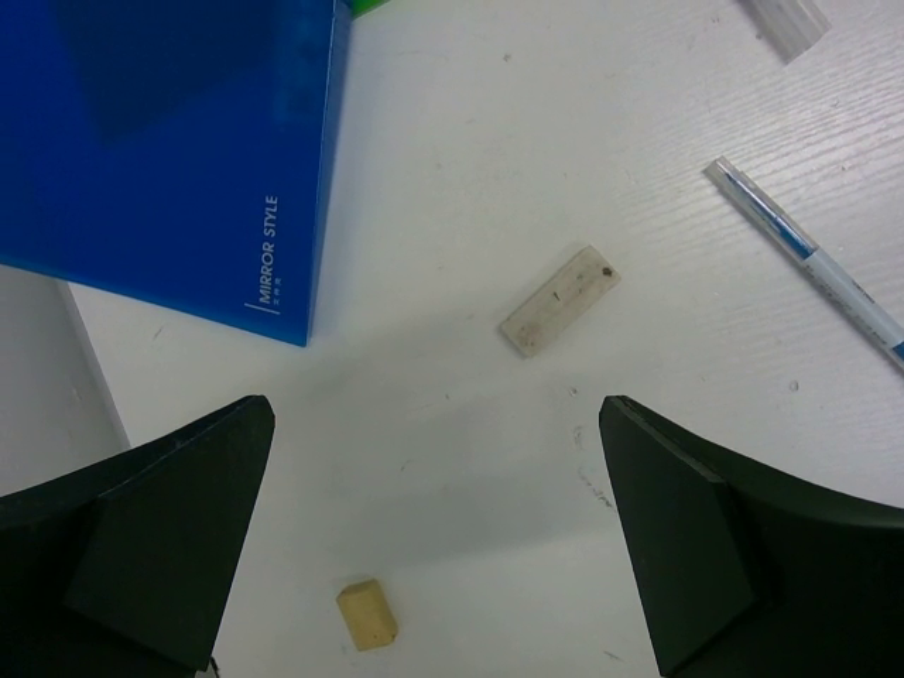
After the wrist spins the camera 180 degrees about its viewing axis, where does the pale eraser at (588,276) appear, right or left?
Left.

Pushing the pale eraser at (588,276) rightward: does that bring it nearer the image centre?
No.

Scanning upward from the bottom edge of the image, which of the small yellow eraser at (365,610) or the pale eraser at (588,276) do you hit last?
The pale eraser.

